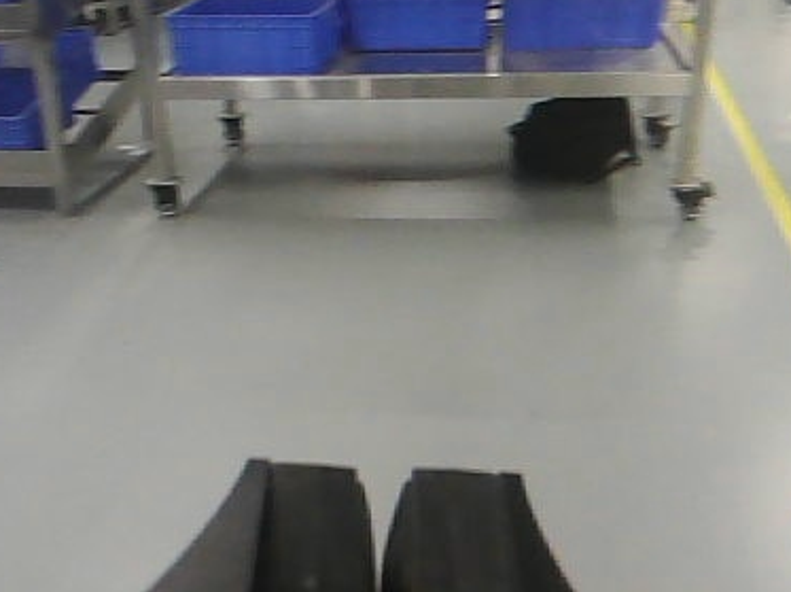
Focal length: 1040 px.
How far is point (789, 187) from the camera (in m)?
2.87
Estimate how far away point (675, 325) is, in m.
2.16
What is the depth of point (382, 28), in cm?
293.4
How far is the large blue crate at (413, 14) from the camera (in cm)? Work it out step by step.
True size ≈ 37.9 cm
Edges: (348, 14), (484, 14)
Size in the image = 484 - 348 = 136 px
Depth = focal length × true size / size in the image = 1040 × 37.9 / 136 = 289.8 cm
